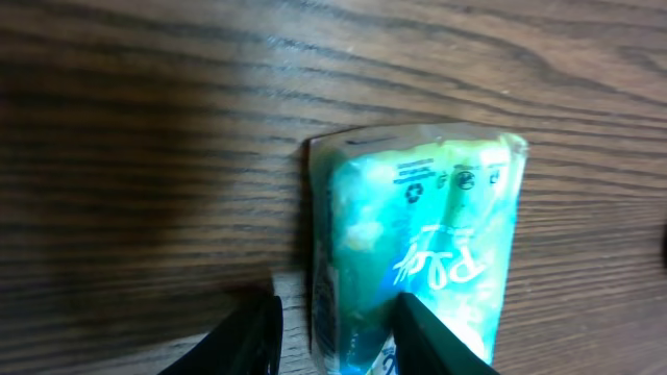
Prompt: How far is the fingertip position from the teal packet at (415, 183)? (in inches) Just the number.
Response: 1.7

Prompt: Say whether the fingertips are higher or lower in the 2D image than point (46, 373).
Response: higher

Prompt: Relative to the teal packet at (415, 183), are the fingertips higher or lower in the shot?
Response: lower

